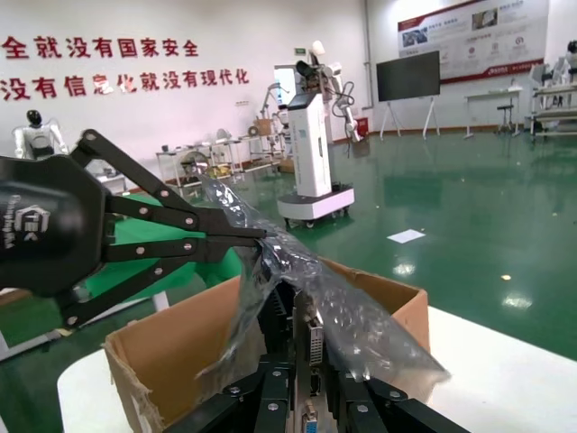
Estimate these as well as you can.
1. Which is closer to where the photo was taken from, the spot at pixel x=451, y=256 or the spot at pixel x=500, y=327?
The spot at pixel x=500, y=327.
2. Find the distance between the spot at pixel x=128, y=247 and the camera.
0.2 meters.
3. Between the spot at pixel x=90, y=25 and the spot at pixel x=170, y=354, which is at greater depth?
The spot at pixel x=90, y=25.
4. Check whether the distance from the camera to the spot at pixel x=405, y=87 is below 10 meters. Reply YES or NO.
YES.
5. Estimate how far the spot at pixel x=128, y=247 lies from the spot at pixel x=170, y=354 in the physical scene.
0.3 meters.
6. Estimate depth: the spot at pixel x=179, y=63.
5.3 meters.
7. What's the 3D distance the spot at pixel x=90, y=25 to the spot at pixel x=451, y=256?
5.2 meters.
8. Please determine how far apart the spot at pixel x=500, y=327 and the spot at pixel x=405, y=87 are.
5.7 meters.
